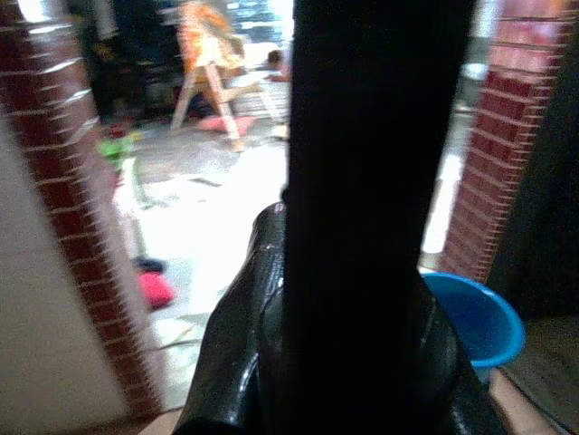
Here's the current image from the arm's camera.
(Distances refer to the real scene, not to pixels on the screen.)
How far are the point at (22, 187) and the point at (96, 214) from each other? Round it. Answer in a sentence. Going straight from the point at (22, 187) to the point at (96, 214) covers 0.11 m.
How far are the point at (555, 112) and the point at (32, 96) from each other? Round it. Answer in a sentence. Going straight from the point at (555, 112) to the point at (32, 96) covers 0.95 m.
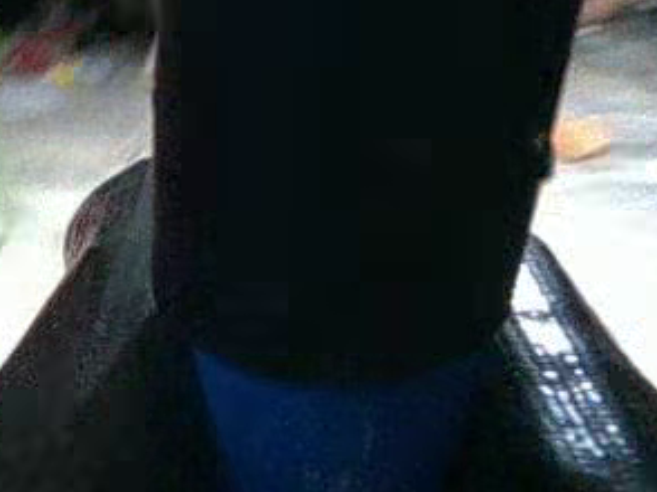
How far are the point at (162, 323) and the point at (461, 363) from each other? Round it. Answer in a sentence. Going straight from the point at (162, 323) to the point at (461, 363) covers 0.02 m.
